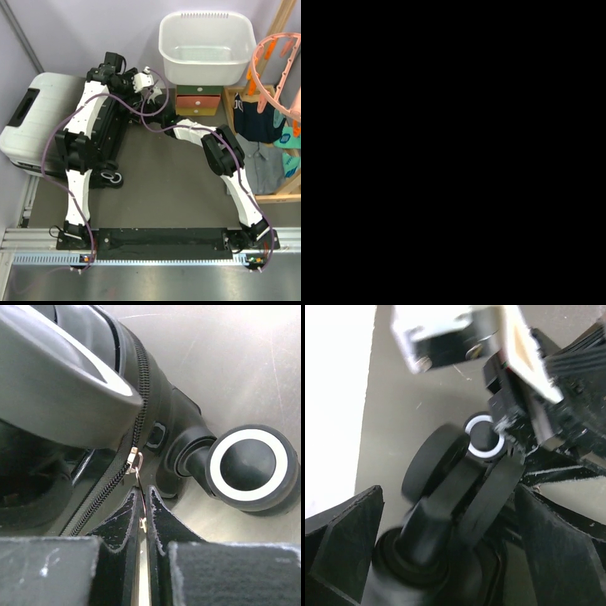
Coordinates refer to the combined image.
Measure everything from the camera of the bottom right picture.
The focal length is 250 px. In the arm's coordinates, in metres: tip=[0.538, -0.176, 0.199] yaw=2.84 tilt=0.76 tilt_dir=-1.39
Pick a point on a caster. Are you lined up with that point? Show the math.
Caster: pixel (431, 462)
Going straight down, the gripper lands at: (449, 487)
Offset right in the image ~ -0.006 m
Offset up in the image ~ 0.017 m
Image right, in the arm's axes = (cos(yaw), sin(yaw)) = (cos(2.84), sin(2.84)) = (-0.955, 0.297)
Image up, in the arm's axes = (-sin(yaw), cos(yaw)) = (-0.297, -0.955)
Move = offset right * image right + offset up * image up = -0.006 * (-0.955, 0.297) + 0.017 * (-0.297, -0.955) = (0.001, -0.018) m
Target = tip + move = (0.538, -0.176) + (0.001, -0.018) = (0.539, -0.194) m
Distance to move = sqrt(0.001**2 + (-0.018)**2) = 0.018 m
Lined up (within 0.02 m)? 0.018 < 0.02, so yes
